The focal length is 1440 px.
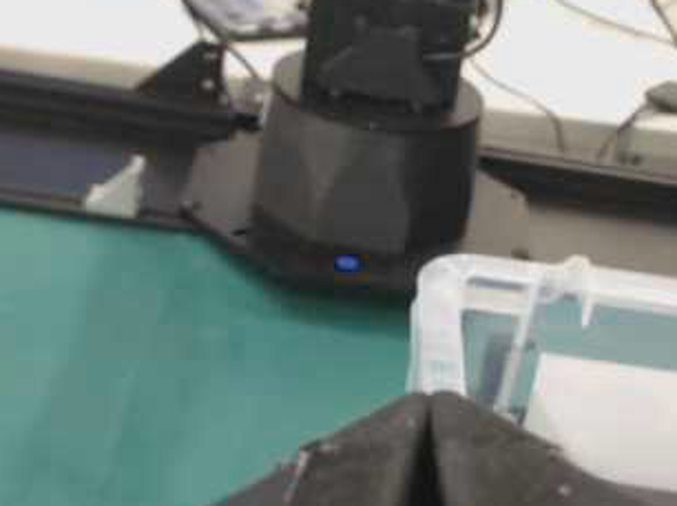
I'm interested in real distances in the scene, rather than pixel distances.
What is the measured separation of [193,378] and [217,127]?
253 millimetres

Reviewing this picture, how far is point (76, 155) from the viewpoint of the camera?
0.850m

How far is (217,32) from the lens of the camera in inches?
42.08

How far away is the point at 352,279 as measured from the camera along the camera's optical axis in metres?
0.723

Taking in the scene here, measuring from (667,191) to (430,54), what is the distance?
222 millimetres

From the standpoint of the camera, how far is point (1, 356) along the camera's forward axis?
661 mm

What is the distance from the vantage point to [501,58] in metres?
1.178

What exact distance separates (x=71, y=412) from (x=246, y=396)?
0.079 metres

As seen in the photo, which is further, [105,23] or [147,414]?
[105,23]

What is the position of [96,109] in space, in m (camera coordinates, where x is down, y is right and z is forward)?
(-0.085, -0.145, 0.885)

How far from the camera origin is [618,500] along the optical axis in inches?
4.54

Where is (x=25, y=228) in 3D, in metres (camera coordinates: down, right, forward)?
(-0.012, -0.164, 0.774)

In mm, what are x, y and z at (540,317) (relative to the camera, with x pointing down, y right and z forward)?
(21, 66, 468)

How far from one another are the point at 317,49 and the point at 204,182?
0.103 meters

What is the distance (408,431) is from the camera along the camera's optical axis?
139mm

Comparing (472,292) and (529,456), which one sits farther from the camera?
(472,292)

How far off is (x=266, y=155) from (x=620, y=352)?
1.092 feet

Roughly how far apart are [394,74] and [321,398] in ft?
0.590

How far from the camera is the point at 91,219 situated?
78.5 cm

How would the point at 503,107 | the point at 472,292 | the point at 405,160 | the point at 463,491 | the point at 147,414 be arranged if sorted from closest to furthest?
the point at 463,491
the point at 472,292
the point at 147,414
the point at 405,160
the point at 503,107

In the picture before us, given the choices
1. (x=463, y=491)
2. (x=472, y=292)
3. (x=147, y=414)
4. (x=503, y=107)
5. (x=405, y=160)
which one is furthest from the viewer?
(x=503, y=107)

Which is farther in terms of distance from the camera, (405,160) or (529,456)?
(405,160)

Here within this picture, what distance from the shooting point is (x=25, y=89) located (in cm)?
88.6
